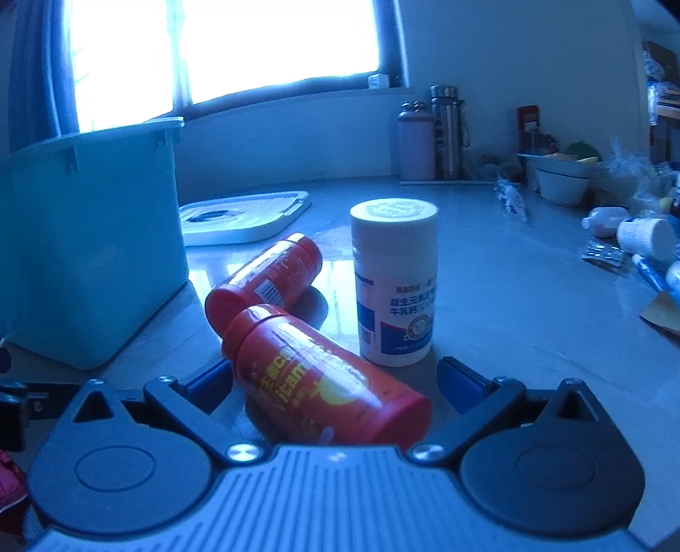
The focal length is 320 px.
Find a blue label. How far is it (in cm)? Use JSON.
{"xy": [395, 285], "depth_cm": 17.0}
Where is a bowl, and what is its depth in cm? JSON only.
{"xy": [561, 178], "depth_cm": 44.9}
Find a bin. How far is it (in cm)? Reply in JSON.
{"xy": [85, 255], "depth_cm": 17.5}
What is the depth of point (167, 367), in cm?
21.0
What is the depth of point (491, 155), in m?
0.685
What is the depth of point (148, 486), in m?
0.039
